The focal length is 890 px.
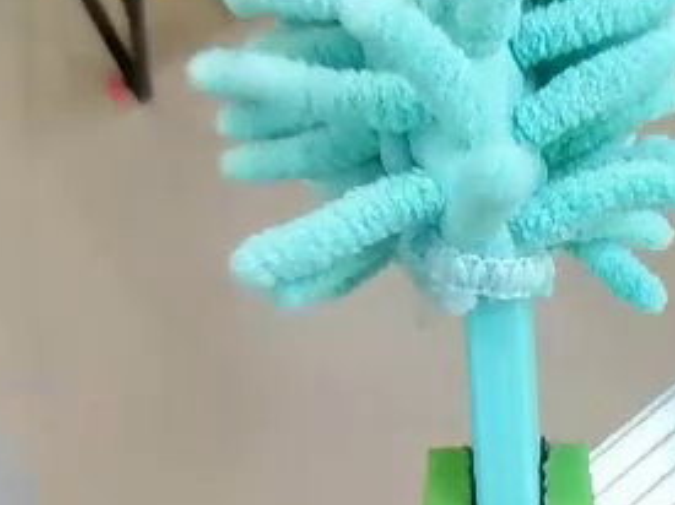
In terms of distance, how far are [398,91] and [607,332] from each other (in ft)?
1.935

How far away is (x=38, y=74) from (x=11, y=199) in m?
0.093

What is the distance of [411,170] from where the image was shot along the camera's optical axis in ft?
0.361

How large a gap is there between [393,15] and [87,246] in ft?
1.772

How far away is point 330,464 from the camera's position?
60.5 cm

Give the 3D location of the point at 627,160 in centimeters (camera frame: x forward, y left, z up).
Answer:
(11.2, -3.7, 1.2)

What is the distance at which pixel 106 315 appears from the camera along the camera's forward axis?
60.1 centimetres

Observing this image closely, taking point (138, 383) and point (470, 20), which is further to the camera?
point (138, 383)

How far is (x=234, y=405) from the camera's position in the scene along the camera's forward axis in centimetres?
60.3

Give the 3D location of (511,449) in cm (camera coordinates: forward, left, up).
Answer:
(12.4, -2.4, -2.8)

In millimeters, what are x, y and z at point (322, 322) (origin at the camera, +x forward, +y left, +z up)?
(622, 11, -48)

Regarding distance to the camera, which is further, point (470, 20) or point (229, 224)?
point (229, 224)

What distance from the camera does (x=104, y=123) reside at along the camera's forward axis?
2.042 feet

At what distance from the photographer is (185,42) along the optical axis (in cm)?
64.3

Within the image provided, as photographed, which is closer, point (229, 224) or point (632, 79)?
point (632, 79)

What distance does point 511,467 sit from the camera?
12.4 centimetres

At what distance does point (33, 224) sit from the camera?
0.603 metres

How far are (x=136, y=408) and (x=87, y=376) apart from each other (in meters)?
0.040

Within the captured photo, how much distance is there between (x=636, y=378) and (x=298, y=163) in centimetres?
59.0

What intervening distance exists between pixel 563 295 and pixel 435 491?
0.542m

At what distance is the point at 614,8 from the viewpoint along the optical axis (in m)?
0.103
